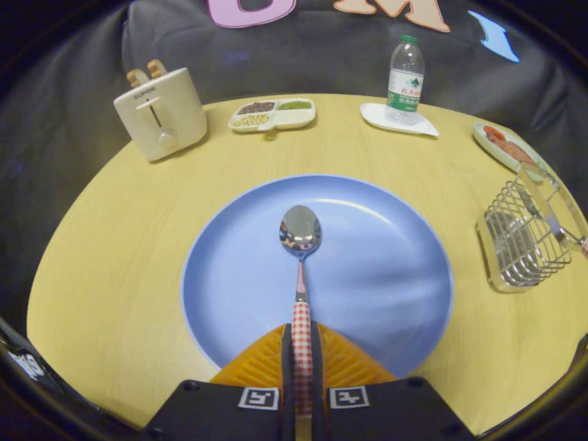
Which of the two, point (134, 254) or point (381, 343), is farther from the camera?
point (134, 254)

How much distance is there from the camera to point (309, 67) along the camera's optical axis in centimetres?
51.0

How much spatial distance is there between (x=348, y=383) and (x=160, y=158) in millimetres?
441

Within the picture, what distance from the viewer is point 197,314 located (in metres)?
0.144

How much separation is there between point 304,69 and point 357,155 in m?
0.456

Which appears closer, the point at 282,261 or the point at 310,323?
the point at 310,323

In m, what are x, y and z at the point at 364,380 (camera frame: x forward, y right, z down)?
(0.069, 0.029, 0.076)

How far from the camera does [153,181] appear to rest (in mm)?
303

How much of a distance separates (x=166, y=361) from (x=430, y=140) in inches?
20.22

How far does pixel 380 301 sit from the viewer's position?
159 millimetres

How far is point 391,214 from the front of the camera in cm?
20.1

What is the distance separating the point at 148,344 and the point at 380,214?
265mm

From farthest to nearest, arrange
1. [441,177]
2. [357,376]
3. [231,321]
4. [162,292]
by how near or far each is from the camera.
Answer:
[441,177]
[162,292]
[231,321]
[357,376]

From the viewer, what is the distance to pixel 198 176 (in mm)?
297

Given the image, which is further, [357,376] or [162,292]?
[162,292]

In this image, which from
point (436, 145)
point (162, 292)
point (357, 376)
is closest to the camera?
point (357, 376)

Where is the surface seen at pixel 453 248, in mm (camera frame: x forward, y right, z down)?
(193, 166, 30)

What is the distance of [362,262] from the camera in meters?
0.184

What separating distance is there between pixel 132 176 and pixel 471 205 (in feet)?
1.738

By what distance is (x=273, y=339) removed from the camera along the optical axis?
0.115 metres

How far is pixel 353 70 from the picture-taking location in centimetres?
49.9

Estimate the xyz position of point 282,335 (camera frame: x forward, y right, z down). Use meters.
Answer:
(0.120, -0.007, 0.079)

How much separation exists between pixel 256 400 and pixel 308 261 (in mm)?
142
